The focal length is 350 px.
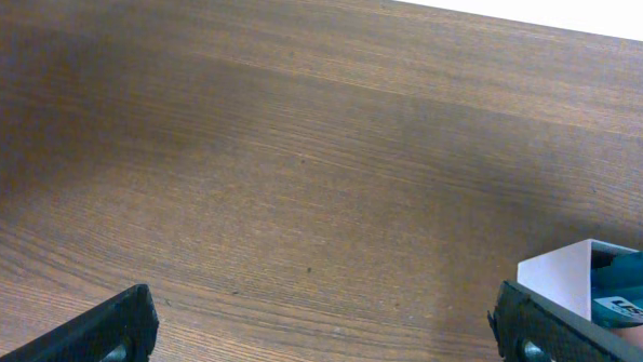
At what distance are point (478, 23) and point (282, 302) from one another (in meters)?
0.41

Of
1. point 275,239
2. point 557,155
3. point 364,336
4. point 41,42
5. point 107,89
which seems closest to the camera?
point 364,336

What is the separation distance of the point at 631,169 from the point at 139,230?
497mm

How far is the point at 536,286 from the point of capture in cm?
27.8

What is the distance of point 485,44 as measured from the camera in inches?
16.74

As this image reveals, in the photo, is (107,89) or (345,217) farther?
(107,89)

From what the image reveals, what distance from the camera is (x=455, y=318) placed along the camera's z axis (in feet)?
0.98

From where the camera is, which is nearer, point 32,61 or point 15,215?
point 15,215

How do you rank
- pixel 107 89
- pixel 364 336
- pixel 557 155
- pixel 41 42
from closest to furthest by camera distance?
pixel 364 336 → pixel 557 155 → pixel 107 89 → pixel 41 42

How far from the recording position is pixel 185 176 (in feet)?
1.17

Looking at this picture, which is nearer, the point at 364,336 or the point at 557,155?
the point at 364,336

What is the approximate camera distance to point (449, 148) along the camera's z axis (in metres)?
0.37

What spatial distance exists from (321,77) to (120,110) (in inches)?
8.95

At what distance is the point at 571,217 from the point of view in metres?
0.33

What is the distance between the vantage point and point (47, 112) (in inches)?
15.35

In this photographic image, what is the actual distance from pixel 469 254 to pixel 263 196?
0.663ft

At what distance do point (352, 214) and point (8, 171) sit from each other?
13.87 inches

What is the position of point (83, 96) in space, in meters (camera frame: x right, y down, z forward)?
(-0.269, -0.096, 0.399)

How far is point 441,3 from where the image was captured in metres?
0.45

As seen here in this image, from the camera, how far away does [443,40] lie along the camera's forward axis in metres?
0.43

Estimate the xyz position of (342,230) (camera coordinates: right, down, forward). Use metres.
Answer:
(0.019, 0.047, 0.330)

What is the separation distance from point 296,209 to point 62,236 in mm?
221

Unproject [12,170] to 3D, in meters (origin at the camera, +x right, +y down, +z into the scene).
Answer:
(-0.315, -0.011, 0.361)
